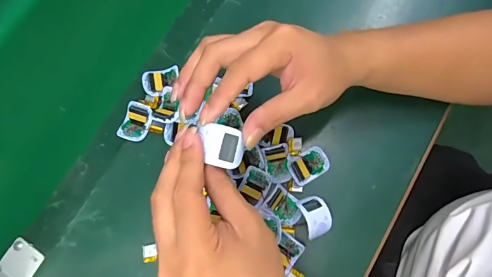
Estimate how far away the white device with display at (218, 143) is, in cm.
28.2
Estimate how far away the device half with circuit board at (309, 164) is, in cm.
41.1
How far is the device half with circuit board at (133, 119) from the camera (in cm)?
42.8
